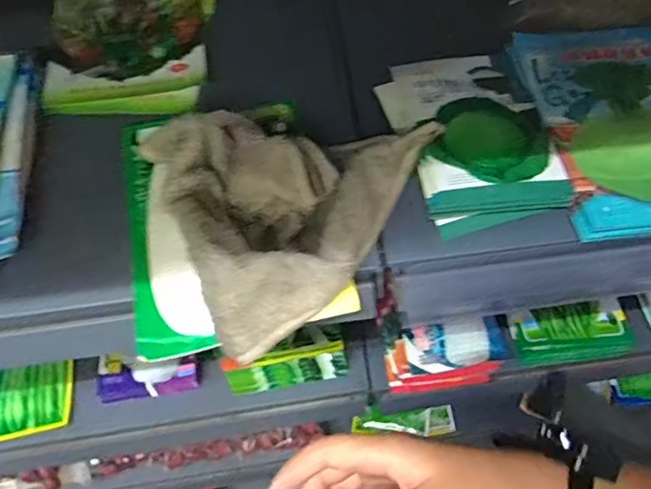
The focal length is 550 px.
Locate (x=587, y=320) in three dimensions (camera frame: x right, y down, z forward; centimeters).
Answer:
(30.8, 8.9, 62.7)

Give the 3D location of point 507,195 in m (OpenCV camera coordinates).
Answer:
(0.121, -0.032, 0.354)

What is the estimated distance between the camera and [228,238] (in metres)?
0.32

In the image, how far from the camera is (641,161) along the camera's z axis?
1.206 ft

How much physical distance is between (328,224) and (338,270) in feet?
0.10

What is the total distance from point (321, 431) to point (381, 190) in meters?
0.59

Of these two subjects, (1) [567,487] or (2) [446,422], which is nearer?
(1) [567,487]

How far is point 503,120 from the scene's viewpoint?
38.4 cm

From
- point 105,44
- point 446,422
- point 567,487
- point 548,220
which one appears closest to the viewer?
point 567,487

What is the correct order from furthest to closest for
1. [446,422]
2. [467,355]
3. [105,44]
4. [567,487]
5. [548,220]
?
[446,422]
[467,355]
[105,44]
[548,220]
[567,487]

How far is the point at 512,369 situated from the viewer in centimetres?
62.2

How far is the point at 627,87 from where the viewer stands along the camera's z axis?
0.41 meters

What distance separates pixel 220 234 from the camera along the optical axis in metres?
0.32

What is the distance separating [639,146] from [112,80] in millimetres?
396

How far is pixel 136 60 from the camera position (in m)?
0.45

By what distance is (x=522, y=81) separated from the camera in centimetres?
41.5

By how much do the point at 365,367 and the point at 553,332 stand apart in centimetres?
22.1

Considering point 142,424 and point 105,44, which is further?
point 142,424

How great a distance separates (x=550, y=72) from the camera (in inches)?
16.19

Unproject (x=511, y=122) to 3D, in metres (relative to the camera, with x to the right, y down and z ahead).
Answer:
(0.136, -0.089, 0.385)

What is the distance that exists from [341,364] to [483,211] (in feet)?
1.10

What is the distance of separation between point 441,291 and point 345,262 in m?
0.08

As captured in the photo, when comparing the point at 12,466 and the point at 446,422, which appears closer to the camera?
the point at 12,466
